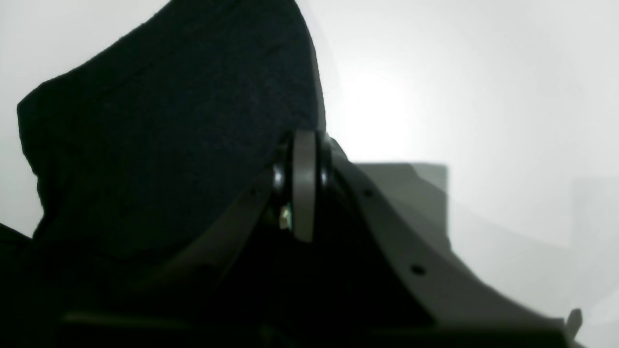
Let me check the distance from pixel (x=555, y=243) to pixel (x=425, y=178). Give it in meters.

roughly 0.052 meters

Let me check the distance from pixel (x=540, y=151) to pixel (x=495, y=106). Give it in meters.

roughly 0.023 meters

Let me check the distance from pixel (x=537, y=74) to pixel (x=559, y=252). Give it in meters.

roughly 0.066 meters

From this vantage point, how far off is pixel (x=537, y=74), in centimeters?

It's 9.4 centimeters away.

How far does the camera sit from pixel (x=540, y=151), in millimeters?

Roughly 96 millimeters.

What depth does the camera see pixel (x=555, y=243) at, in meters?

That's 0.097 meters.

